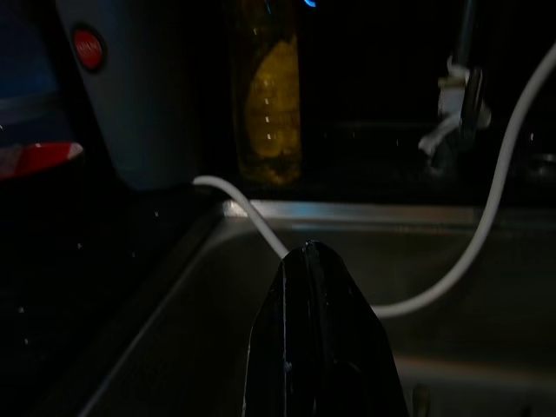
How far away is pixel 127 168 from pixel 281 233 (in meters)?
0.197

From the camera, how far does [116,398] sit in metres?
0.232

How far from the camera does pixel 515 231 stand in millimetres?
357

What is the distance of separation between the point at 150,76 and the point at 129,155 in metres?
0.093

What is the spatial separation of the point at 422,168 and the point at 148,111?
326 millimetres

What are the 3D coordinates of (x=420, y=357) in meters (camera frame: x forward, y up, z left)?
(0.416, -0.188, -0.166)

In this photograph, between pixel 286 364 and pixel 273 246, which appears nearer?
pixel 286 364

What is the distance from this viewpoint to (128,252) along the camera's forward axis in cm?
31.0

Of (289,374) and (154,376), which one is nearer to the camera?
(289,374)

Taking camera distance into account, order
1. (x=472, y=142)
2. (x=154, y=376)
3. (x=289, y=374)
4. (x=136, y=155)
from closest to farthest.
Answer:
(x=289, y=374) → (x=154, y=376) → (x=472, y=142) → (x=136, y=155)

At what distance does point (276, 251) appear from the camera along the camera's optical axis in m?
0.391

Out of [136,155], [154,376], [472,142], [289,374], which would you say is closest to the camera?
[289,374]

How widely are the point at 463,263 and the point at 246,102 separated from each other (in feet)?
0.987

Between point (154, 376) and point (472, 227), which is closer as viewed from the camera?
point (154, 376)

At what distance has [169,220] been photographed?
1.196 feet

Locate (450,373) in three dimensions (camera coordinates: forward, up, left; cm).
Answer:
(40.6, -20.2, -19.6)

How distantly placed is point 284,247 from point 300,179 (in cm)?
9.2

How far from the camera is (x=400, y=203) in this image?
0.390m

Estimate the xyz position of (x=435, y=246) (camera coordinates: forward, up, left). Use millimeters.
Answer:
(379, -51, -166)

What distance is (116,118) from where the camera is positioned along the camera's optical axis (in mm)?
390

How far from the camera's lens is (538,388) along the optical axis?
386 mm

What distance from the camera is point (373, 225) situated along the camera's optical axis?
0.388 metres

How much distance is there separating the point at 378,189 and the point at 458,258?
0.111 metres
